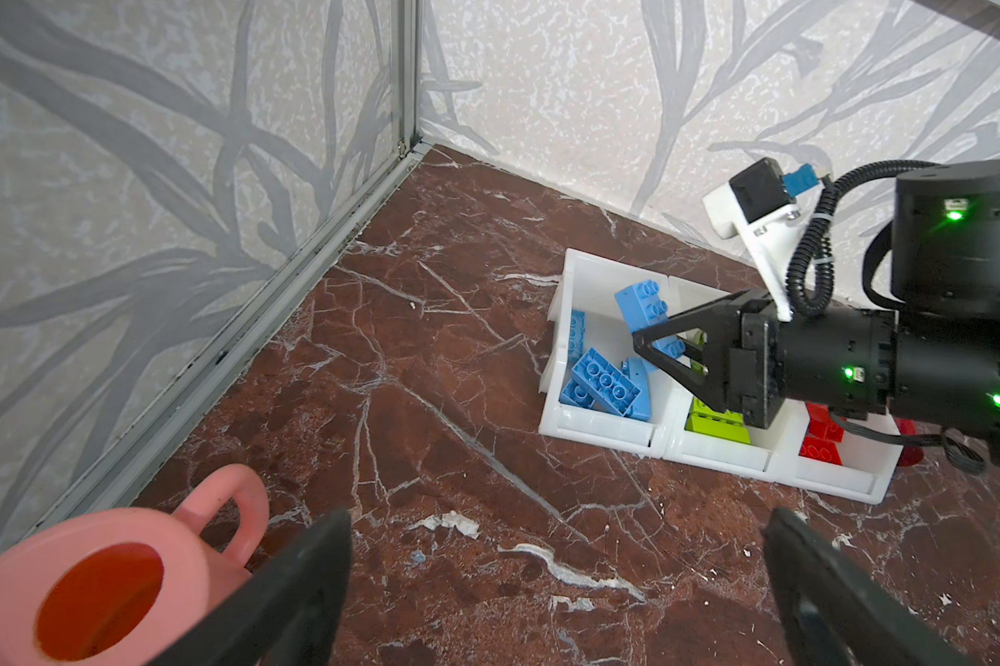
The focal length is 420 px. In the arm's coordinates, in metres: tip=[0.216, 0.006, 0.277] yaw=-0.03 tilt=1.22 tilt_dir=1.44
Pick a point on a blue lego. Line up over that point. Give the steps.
Blue lego: pixel (646, 308)
Spot straight below the gripper: (444, 650)
Gap right in the picture ≈ 0.107 m
Gap up in the picture ≈ 0.183 m
Picture right, in the arm's axes = (cos(yaw), sin(yaw)) = (cos(-0.03), sin(-0.03)) = (1.000, -0.030)
Picture up, in the arm's axes = (-sin(yaw), cos(yaw)) = (0.030, 1.000)
Move = gap right × picture right + gap up × picture up = 0.107 × (1.000, -0.030) + 0.183 × (0.030, 1.000) = (0.112, 0.180) m
Target = tip + move = (0.216, 0.006) + (0.112, 0.180) = (0.328, 0.186) m
Length of the move = √(0.112² + 0.180²) = 0.212 m
Already lined up (within 0.02 m)? 0.212 ≥ 0.02, so no
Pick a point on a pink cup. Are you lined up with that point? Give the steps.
Pink cup: pixel (94, 577)
Spot straight below the gripper: (444, 650)
Gap right in the picture ≈ -0.171 m
Gap up in the picture ≈ 0.015 m
Picture right, in the arm's axes = (cos(yaw), sin(yaw)) = (cos(-0.03), sin(-0.03)) = (1.000, -0.030)
Picture up, in the arm's axes = (-sin(yaw), cos(yaw)) = (0.030, 1.000)
Move = gap right × picture right + gap up × picture up = -0.171 × (1.000, -0.030) + 0.015 × (0.030, 1.000) = (-0.171, 0.020) m
Target = tip + move = (0.216, 0.006) + (-0.171, 0.020) = (0.045, 0.026) m
Length of the move = √((-0.171)² + 0.020²) = 0.172 m
Lined up (within 0.02 m)? 0.172 ≥ 0.02, so no
